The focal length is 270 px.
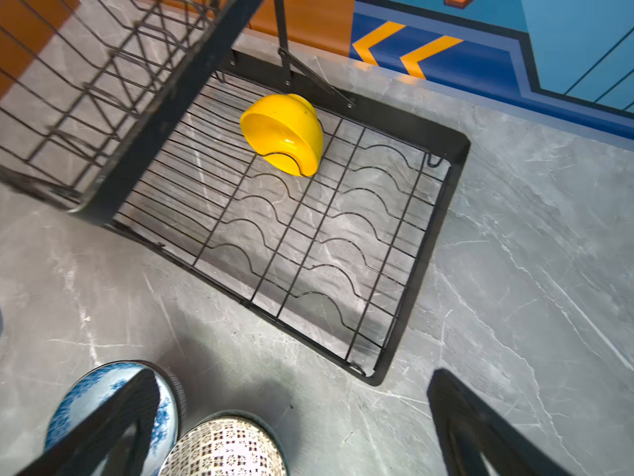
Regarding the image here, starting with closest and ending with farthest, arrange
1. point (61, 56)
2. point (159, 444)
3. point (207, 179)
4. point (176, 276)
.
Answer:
point (159, 444) < point (176, 276) < point (207, 179) < point (61, 56)

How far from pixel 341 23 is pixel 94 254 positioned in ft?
1.672

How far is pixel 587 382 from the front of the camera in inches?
12.66

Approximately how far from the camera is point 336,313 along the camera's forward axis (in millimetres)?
341

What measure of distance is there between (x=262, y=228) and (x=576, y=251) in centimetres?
40.1

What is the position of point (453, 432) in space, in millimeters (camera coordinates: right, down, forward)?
(42, 57, 89)

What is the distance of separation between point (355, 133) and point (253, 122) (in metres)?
0.148

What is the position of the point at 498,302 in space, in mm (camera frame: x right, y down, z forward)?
(219, 73, 345)

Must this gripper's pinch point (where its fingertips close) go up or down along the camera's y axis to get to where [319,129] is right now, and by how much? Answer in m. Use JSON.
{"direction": "up", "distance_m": 0.169}

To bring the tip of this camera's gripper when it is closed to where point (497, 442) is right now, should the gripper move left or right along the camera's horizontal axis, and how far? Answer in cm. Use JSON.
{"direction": "right", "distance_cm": 5.3}

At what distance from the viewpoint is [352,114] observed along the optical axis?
15.02 inches

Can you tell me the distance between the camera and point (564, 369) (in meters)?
0.325

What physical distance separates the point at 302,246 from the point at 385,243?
10.9 cm

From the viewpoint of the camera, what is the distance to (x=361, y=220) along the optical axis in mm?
368

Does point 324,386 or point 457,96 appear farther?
point 457,96

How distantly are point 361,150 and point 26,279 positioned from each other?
0.518 m

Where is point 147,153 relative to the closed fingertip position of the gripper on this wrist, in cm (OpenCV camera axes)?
(-8.1, -8.9, 3.7)

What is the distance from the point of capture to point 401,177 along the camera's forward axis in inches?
14.86

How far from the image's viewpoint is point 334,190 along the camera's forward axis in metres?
0.379

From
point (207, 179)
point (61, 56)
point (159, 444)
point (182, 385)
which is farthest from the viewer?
point (61, 56)

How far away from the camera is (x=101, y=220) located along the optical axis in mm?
124

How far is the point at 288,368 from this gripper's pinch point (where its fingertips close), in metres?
0.255

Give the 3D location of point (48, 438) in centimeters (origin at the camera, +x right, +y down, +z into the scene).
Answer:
(-24.7, 17.3, 23.3)

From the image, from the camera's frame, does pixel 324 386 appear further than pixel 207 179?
No

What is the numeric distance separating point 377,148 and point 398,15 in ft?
0.613

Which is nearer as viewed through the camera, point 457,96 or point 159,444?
point 159,444

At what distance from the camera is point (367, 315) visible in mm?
339
